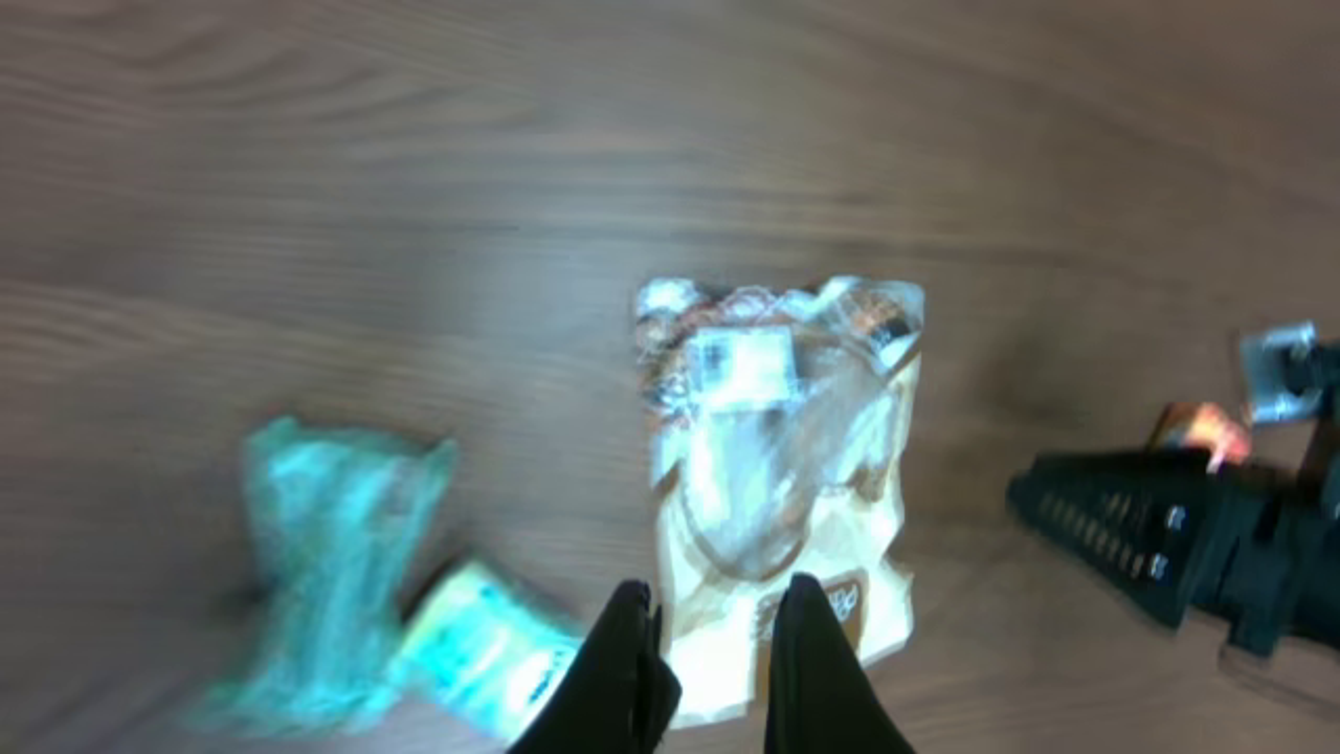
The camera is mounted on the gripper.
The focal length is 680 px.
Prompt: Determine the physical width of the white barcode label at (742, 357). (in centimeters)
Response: 5.5 centimeters

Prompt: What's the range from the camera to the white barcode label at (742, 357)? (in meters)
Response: 0.358 meters

